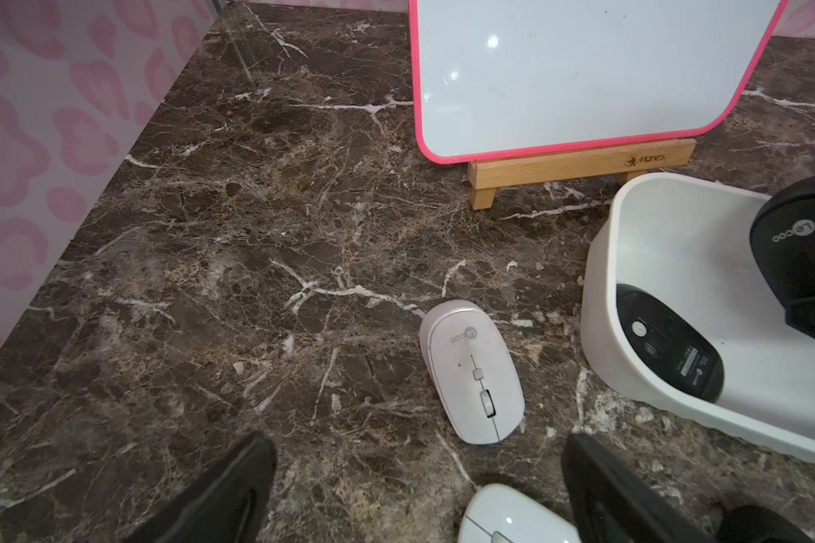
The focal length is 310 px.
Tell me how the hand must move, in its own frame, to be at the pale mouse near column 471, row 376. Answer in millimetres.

In the tool frame, the offset from the fingertips to the pale mouse near column 471, row 376 is 36 millimetres to the right, 65 millimetres down and 95 millimetres forward.

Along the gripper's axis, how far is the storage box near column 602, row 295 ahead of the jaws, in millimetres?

Looks like 113 millimetres.

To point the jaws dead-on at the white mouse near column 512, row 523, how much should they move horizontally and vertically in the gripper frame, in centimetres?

Aligning the claw with the white mouse near column 512, row 523 in the tool frame takes 5.7 centimetres to the right and 12.2 centimetres down.

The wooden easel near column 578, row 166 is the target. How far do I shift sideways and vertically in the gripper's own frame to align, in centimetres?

It's 13.2 centimetres to the right and 4.7 centimetres up.

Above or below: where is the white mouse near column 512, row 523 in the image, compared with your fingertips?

The white mouse near column 512, row 523 appears below the fingertips in the image.

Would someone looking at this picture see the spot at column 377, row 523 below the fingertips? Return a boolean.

True.

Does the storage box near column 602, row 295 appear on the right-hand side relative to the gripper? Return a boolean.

true

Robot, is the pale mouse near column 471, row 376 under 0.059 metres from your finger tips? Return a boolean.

false

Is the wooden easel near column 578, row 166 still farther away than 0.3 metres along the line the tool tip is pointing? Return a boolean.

false

